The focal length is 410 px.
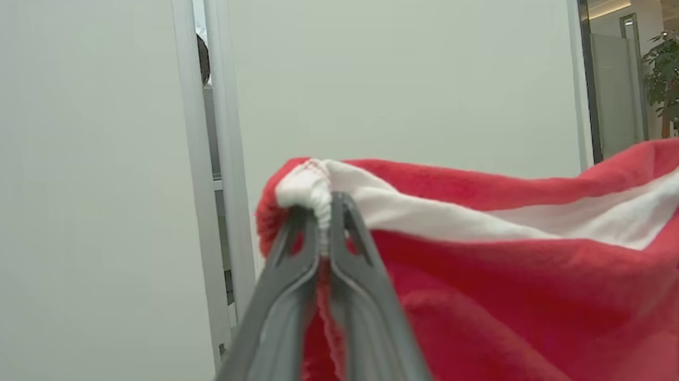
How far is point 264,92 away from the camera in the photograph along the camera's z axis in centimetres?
66.9

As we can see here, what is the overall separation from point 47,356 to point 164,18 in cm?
50.1

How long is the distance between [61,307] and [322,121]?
1.604 feet

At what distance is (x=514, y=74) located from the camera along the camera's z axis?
0.99m

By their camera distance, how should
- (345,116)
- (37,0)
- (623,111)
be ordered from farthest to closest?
1. (623,111)
2. (345,116)
3. (37,0)

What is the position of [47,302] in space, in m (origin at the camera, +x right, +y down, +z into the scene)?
(-0.385, 0.149, 0.506)

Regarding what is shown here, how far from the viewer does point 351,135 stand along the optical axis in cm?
75.7

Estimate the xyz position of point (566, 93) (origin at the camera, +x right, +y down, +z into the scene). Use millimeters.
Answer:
(597, -257, 1100)

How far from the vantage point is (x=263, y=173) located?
66.4cm

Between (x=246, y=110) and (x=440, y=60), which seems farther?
(x=440, y=60)

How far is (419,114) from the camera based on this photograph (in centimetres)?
84.0

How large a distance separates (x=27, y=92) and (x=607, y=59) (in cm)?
422.5

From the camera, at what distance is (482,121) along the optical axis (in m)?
0.94

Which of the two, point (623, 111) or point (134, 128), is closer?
point (134, 128)

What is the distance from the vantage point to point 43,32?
503 millimetres

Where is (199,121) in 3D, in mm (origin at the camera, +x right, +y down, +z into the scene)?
(-216, -107, 612)

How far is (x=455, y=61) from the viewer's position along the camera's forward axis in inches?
35.03

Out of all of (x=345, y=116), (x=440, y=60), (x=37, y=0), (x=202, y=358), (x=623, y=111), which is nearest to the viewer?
(x=37, y=0)

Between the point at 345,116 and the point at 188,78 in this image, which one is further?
the point at 345,116

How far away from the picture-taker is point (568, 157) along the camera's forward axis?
3.637 ft

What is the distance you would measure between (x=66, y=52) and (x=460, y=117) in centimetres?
74.1

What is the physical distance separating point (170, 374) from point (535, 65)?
1.04 m

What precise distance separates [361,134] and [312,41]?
0.628 ft
